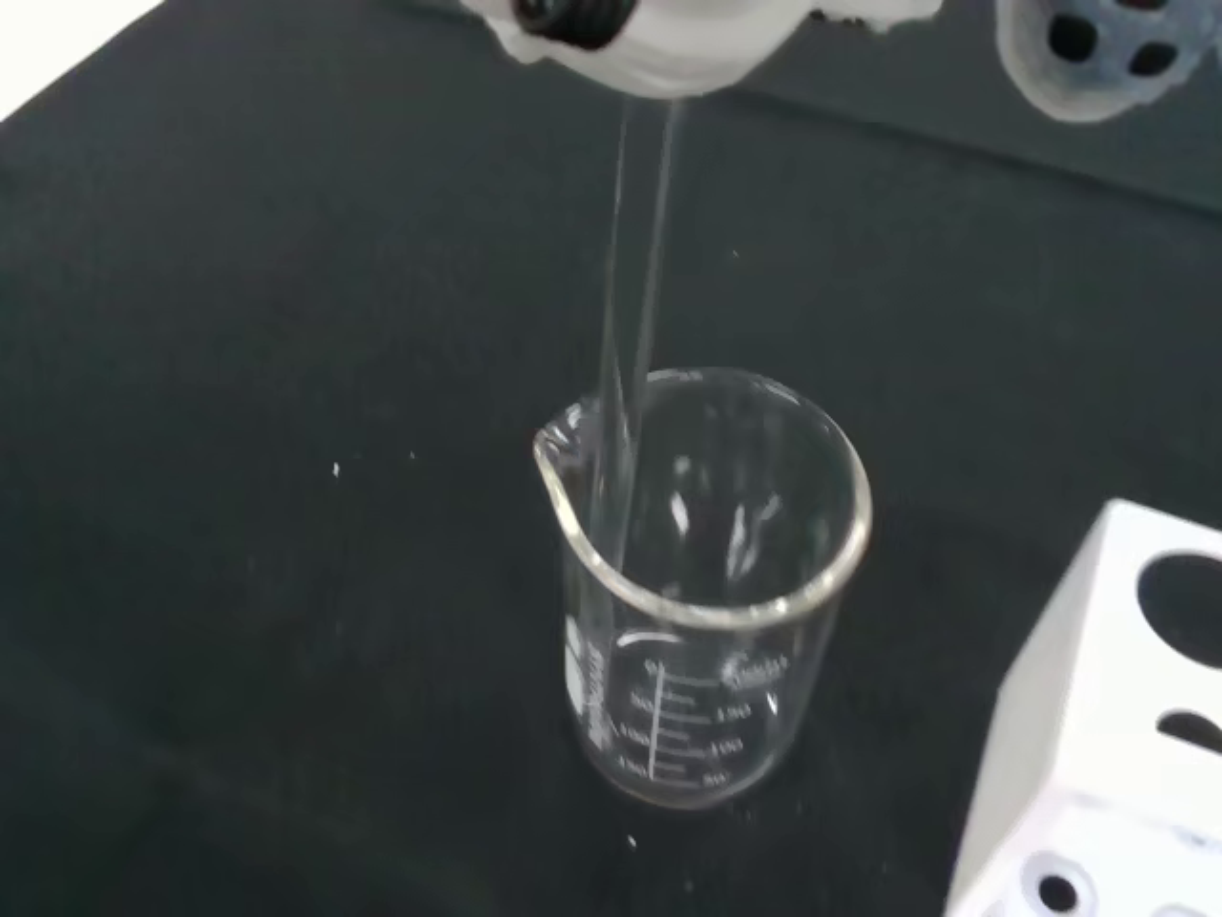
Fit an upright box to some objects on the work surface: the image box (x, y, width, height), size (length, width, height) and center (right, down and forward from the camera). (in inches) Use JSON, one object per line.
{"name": "clear glass beaker", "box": [535, 369, 338, 439], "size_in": [2.6, 2.6, 3.8], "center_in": [0.8, 1.4, 11.1]}

